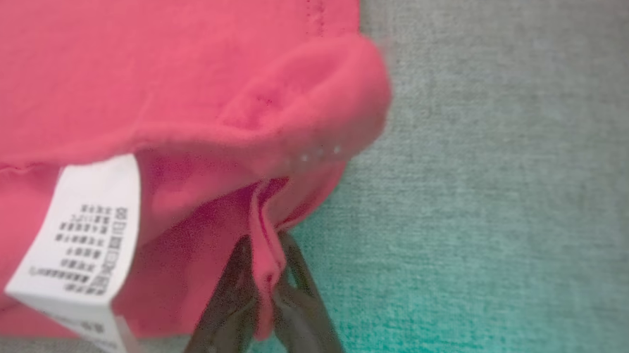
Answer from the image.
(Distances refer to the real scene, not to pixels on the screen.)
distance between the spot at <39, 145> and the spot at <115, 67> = 0.038 m
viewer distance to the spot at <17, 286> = 0.060 m
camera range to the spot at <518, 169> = 0.103 m
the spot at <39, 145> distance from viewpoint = 0.107 m
